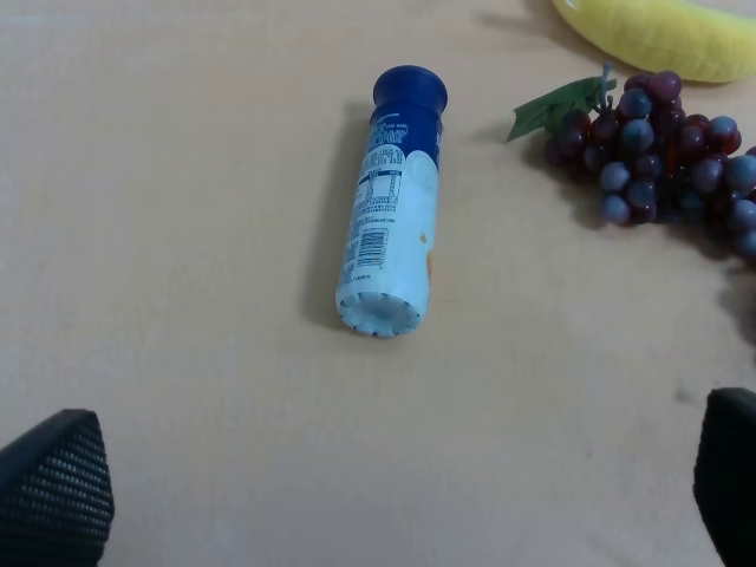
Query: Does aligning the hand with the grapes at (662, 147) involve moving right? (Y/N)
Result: Y
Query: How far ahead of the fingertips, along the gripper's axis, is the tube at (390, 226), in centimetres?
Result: Approximately 26.7 centimetres
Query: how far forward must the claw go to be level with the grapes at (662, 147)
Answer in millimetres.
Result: Approximately 327 millimetres
